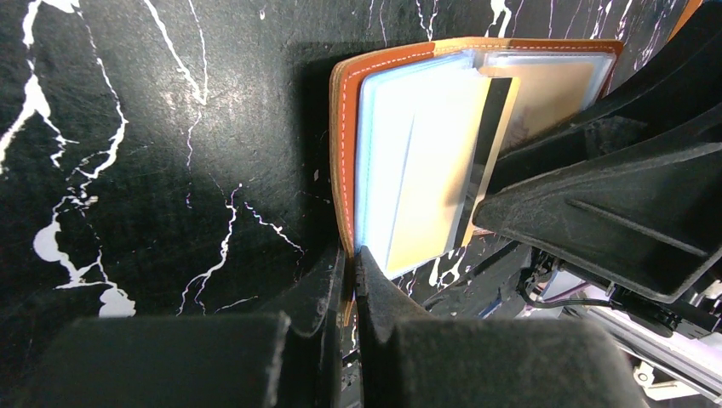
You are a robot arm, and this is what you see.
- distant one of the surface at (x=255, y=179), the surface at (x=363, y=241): surface at (x=363, y=241)
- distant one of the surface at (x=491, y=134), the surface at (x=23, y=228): surface at (x=491, y=134)
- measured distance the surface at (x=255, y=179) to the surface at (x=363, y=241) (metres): 0.05
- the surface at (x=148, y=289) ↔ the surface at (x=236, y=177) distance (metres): 0.04
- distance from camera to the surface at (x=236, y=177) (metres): 0.11
